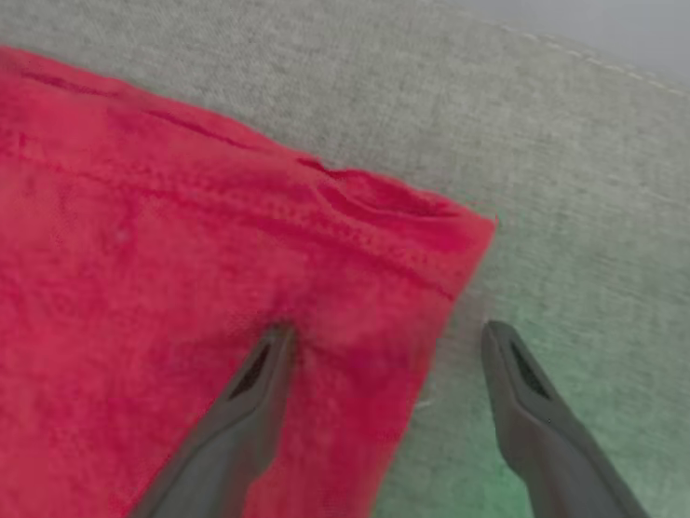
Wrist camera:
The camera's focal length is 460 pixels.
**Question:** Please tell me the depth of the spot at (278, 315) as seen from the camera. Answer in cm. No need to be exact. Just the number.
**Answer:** 11

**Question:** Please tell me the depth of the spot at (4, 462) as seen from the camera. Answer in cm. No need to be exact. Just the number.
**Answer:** 10

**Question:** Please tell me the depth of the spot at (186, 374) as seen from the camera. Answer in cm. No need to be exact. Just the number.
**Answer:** 10

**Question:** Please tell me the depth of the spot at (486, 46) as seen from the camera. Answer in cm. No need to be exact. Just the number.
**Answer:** 13

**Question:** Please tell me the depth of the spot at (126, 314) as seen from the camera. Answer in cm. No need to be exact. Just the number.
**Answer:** 11

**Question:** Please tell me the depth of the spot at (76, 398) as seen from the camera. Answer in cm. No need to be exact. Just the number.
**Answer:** 10

